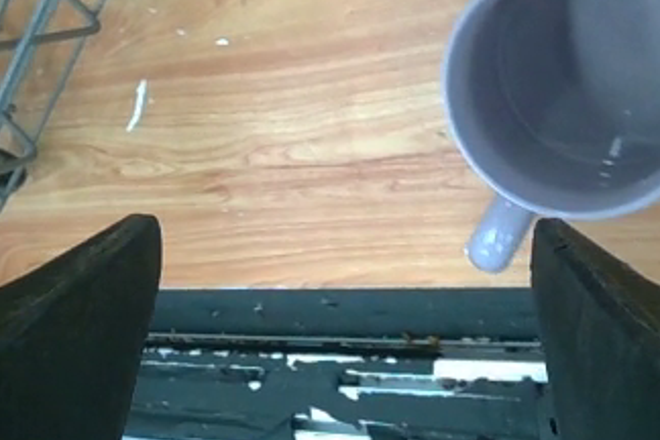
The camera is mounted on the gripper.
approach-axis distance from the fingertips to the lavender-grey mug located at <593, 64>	6.2 in.
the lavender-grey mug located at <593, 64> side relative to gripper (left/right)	Right.
